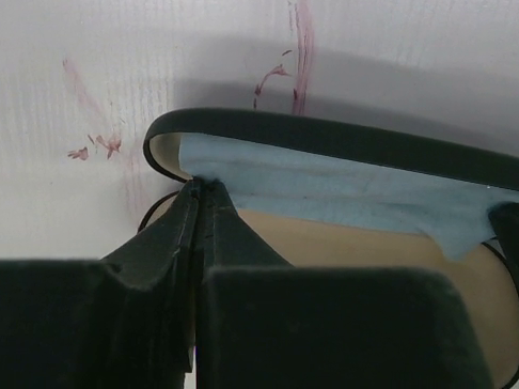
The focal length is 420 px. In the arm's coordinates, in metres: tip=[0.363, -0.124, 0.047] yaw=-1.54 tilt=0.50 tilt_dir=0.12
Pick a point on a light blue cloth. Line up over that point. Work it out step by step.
Light blue cloth: at (269, 180)
Going straight down, the gripper lands at: (212, 154)
Offset right in the image: about 0.024 m
Offset up in the image: about -0.002 m
Image right, in the arm's axes = (cos(yaw), sin(yaw)) = (cos(-1.54), sin(-1.54)) = (0.031, -1.000)
Image up, in the arm's axes = (-sin(yaw), cos(yaw)) = (1.000, 0.031)
Move = offset right * image right + offset up * image up = 0.024 * (0.031, -1.000) + (-0.002) * (1.000, 0.031) = (-0.001, -0.024) m
Target = tip + move = (0.363, -0.124) + (-0.001, -0.024) = (0.362, -0.148) m
Length of the move = sqrt((-0.001)^2 + (-0.024)^2) = 0.024 m
Lined up before moving (within 0.02 m)? 0.024 >= 0.02, so no
